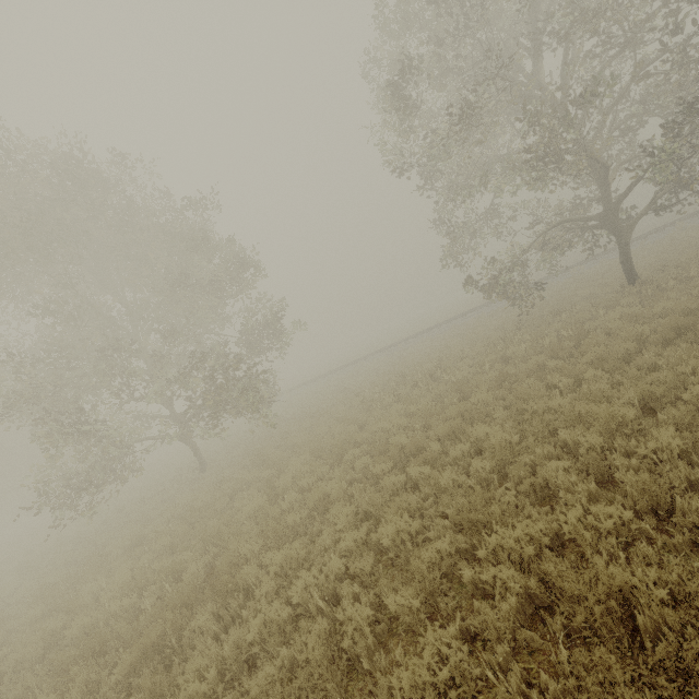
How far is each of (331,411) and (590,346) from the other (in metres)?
11.4

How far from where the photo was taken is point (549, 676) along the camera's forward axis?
3381 mm

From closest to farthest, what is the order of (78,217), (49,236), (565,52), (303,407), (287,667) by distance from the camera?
(287,667) < (565,52) < (78,217) < (49,236) < (303,407)

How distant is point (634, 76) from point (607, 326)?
812 centimetres

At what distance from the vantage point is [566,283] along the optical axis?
2306 cm

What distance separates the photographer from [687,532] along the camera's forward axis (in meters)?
3.69

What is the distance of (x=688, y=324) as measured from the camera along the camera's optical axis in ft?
28.3

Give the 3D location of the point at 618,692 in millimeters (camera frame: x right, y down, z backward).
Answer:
(2154, 2749, -2797)

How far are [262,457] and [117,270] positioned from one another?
1229 centimetres

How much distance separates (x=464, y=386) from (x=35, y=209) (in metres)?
18.5

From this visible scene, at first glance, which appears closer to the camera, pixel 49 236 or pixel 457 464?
pixel 457 464

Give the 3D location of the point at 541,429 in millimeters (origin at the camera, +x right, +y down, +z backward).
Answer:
(3929, 1645, -7164)

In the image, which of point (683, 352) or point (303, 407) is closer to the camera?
point (683, 352)

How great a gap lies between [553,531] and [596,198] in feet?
53.6

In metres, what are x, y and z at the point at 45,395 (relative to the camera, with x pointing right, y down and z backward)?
(-11.00, 1.68, -12.64)

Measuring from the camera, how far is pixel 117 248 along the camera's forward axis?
1586 centimetres

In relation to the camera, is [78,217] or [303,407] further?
[303,407]

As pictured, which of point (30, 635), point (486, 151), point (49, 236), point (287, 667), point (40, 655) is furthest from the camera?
point (486, 151)

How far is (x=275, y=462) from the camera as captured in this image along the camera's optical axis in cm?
1309

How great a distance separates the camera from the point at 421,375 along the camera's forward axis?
1486 cm

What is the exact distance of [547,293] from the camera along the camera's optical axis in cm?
2264

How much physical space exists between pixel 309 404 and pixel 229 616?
18238mm

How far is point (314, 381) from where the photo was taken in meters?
34.5
